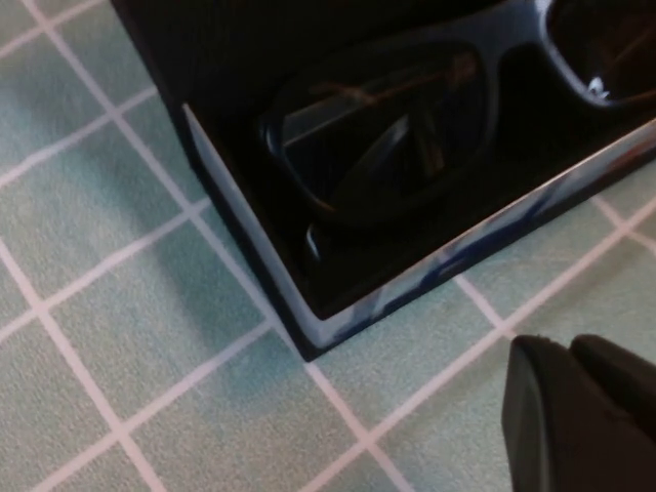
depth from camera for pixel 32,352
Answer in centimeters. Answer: 17.2 cm from the camera.
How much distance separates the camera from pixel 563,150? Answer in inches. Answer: Depth: 7.2 in.
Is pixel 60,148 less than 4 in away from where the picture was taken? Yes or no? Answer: no
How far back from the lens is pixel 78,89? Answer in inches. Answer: About 7.9 in.
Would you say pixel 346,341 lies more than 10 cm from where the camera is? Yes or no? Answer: yes
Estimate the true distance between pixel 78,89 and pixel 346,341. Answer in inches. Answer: I get 4.7 in.
